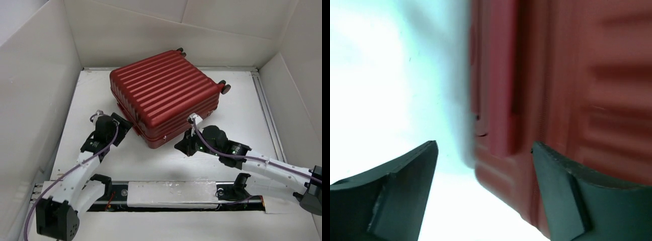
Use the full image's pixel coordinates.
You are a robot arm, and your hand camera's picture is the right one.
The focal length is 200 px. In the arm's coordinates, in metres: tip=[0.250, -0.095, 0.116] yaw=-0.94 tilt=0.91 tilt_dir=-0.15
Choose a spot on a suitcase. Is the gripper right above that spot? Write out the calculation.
Suitcase: pixel (556, 75)
Spot straight below the gripper: (423, 117)
Error right in the picture ≈ 0.069 m
Error up in the picture ≈ 0.049 m
Picture right, in the arm's axes = (cos(yaw), sin(yaw)) = (cos(-0.94), sin(-0.94)) = (0.590, -0.808)
Picture up, in the arm's axes = (-sin(yaw), cos(yaw)) = (0.808, 0.590)
Move = error right · picture right + error up · picture up = 0.069 · (0.590, -0.808) + 0.049 · (0.808, 0.590) = (0.080, -0.027) m
New position = tip + move = (0.250, -0.095) + (0.080, -0.027) = (0.330, -0.122) m
Length of the move = √(0.080² + (-0.027)²) = 0.084 m
Lined up (within 0.02 m)? 0.084 ≥ 0.02, so no
